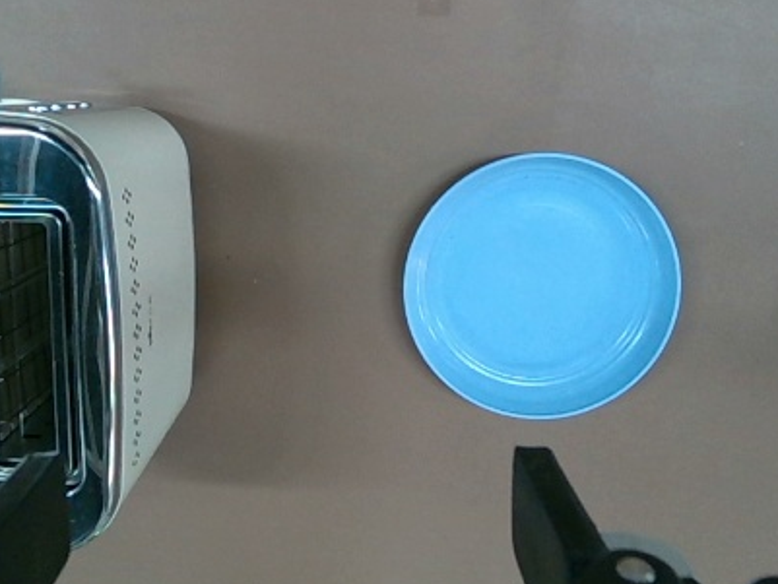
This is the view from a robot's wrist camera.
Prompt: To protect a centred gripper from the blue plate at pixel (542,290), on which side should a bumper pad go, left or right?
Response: right

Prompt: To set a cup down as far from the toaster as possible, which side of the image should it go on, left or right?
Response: right

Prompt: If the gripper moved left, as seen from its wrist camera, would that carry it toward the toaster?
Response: yes

